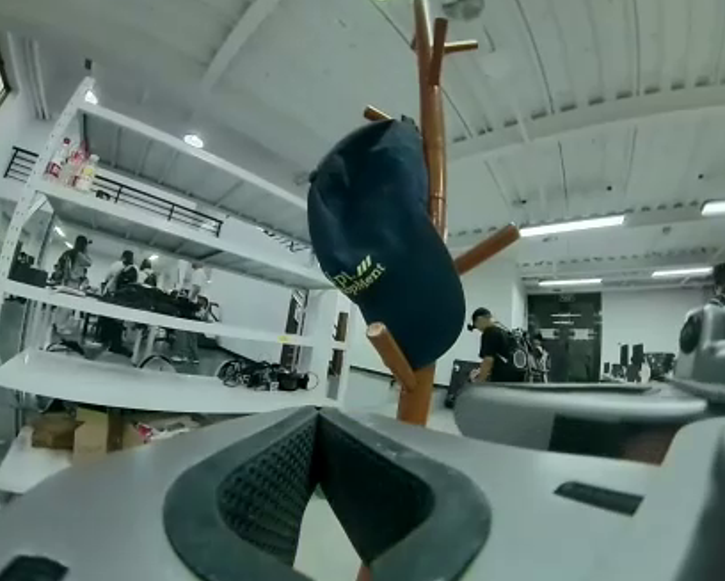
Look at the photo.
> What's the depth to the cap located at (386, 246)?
0.23 meters.
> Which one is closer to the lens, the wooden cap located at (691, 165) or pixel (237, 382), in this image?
The camera can't see the wooden cap from here.
